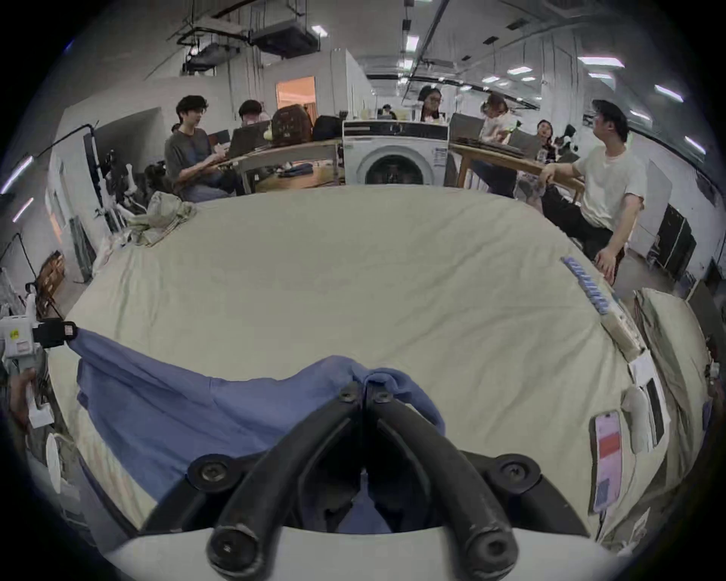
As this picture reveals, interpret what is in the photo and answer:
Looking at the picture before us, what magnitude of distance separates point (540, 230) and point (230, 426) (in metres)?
0.865

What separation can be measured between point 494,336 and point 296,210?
628 mm

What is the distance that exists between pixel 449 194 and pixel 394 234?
41.2 cm

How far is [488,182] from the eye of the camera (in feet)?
5.375

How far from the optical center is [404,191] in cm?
73.4

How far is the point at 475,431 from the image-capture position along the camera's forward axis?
0.184m

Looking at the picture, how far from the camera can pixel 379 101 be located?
479.3cm

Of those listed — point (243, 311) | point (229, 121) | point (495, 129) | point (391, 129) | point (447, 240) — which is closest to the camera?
point (243, 311)

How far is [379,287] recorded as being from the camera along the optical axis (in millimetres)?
354

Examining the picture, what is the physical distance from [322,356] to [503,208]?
0.770 metres

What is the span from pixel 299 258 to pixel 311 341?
0.203 metres

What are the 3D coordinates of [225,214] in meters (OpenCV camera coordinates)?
(-0.527, -0.293, 0.683)

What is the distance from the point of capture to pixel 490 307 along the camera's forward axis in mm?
311

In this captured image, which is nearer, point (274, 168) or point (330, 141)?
point (330, 141)

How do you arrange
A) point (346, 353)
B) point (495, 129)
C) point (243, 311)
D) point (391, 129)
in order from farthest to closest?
point (495, 129) → point (391, 129) → point (243, 311) → point (346, 353)

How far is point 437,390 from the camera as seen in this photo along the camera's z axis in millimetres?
226

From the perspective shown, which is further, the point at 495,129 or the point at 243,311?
the point at 495,129

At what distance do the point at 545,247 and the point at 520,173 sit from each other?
1747 mm

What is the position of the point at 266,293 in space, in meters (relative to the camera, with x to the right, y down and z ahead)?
(-0.168, 0.005, 0.352)

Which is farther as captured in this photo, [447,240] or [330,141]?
[330,141]

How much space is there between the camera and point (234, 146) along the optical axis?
40.30 inches

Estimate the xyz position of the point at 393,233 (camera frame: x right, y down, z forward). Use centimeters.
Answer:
(7.0, -13.1, 48.3)

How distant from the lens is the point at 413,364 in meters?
0.254
